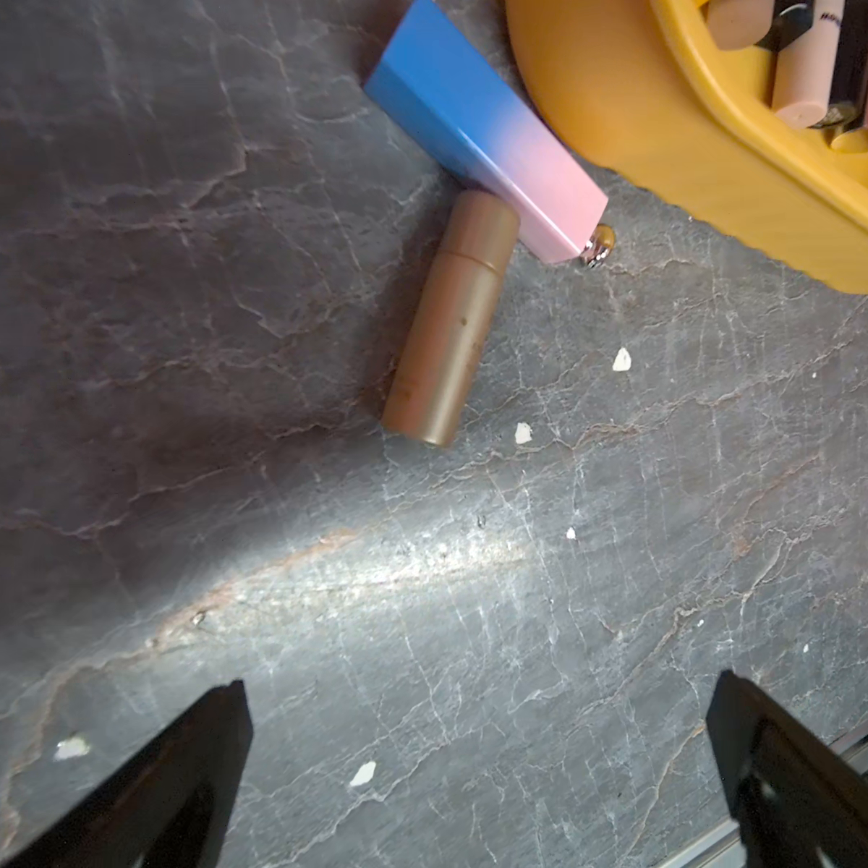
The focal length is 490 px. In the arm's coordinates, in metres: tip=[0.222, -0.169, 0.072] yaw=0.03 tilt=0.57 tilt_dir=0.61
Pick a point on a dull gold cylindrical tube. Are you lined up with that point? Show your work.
Dull gold cylindrical tube: at (439, 359)
Spot straight below the gripper: (383, 571)
Offset right in the image ≈ 0.012 m
Offset up in the image ≈ 0.061 m
Image right, in the arm's axes = (cos(yaw), sin(yaw)) = (cos(0.03), sin(0.03)) = (1.000, 0.030)
Image up, in the arm's axes = (-sin(yaw), cos(yaw)) = (-0.030, 1.000)
Move = offset right * image right + offset up * image up = 0.012 * (1.000, 0.030) + 0.061 * (-0.030, 1.000) = (0.010, 0.061) m
Goal = tip + move = (0.222, -0.169) + (0.010, 0.061) = (0.232, -0.108) m
Distance to move = sqrt(0.010^2 + 0.061^2) = 0.062 m
Lined up (within 0.02 m)? 0.062 >= 0.02, so no
